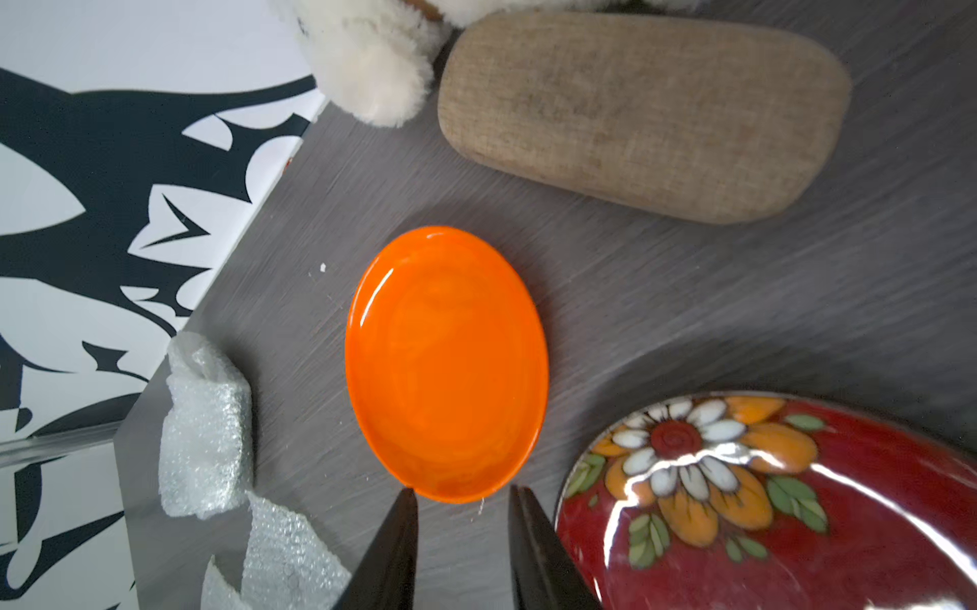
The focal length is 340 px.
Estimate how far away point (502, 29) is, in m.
0.166
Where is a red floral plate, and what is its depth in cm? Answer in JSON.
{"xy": [793, 502], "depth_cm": 12.3}
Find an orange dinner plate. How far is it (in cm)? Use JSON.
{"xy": [447, 363], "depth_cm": 21.8}
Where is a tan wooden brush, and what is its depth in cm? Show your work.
Location: (645, 116)
Edges: (441, 82), (837, 139)
Span in the image = √((837 - 441)² + (139 - 82)²) = 400 px
Actual span ≈ 16.7 cm
Depth = focal length × actual span / span in the image = 340 × 16.7 / 400 = 14.2 cm
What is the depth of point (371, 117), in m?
0.216
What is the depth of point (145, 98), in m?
0.274
